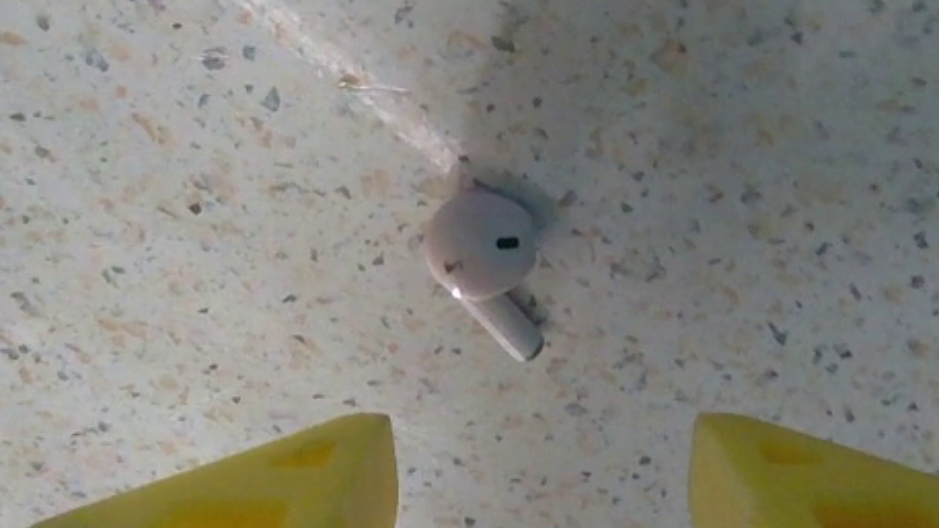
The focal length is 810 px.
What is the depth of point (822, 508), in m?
0.07
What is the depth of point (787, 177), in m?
0.12
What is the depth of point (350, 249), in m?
0.13
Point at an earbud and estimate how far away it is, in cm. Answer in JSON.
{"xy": [477, 235], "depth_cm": 11.8}
